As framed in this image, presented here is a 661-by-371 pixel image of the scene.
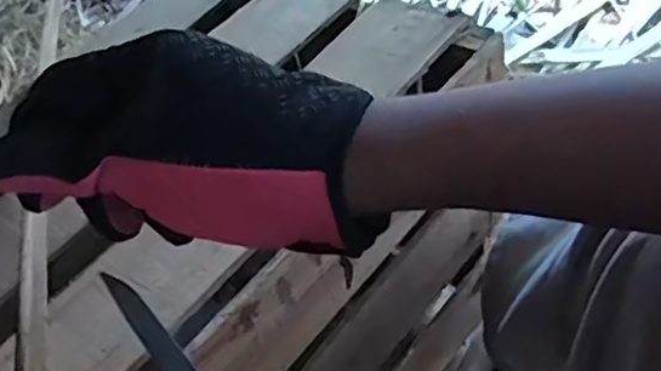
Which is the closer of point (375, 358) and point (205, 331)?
point (205, 331)

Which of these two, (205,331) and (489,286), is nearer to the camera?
(205,331)

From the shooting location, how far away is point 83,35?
123.8 cm

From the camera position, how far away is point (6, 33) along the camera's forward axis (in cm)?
112.4

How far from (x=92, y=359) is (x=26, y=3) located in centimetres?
98.1

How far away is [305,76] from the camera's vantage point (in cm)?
28.0

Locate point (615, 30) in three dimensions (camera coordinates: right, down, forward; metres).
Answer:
(0.461, -0.250, 1.185)

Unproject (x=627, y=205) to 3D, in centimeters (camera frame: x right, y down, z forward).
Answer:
(12.1, 0.8, 29.6)

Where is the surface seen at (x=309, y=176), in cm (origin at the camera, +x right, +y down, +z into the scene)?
(-0.7, -0.3, 25.2)

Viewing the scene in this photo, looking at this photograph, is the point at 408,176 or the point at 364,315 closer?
the point at 408,176

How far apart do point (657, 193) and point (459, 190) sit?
0.084 m

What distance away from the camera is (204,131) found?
250 mm

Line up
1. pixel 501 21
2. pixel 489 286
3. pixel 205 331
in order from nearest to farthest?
1. pixel 205 331
2. pixel 489 286
3. pixel 501 21

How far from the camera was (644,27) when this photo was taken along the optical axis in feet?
3.909

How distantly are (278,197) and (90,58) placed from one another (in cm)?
8.5

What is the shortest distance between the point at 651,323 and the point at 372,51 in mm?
339

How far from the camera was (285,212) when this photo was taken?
0.857ft

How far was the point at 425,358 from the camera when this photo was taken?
701 millimetres

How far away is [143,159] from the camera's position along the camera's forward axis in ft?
0.828

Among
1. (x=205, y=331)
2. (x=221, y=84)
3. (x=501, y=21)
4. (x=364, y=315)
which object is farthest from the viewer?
(x=501, y=21)

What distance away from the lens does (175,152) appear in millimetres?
251

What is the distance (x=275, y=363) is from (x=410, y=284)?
0.165 m
